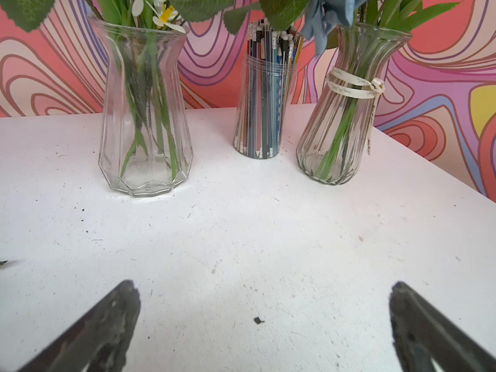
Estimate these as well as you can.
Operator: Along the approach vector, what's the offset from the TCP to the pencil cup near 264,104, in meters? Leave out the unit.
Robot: 0.311
